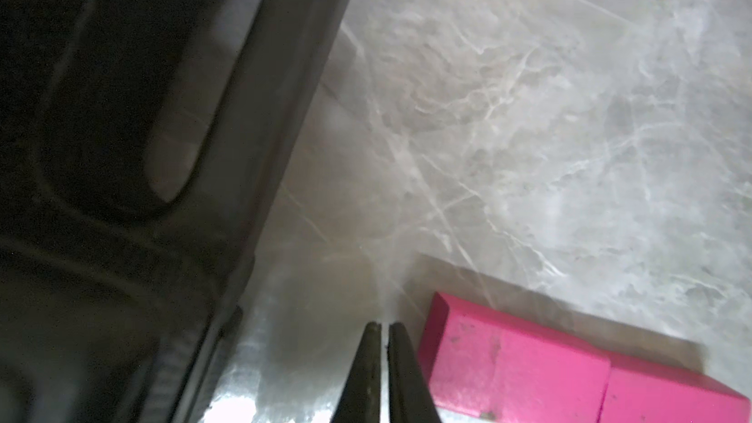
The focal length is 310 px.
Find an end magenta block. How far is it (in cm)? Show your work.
Position in the image: (510, 372)
Endpoints: (419, 343), (603, 397)
Size in the image = √((603 − 419)² + (397 − 343)²) = 192 px
Physical size ≈ 6.2 cm
Depth = focal length × physical size / size in the image = 310 × 6.2 / 192 = 10.0 cm
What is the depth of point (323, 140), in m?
0.105
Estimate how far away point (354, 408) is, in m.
0.063
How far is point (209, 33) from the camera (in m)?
0.101
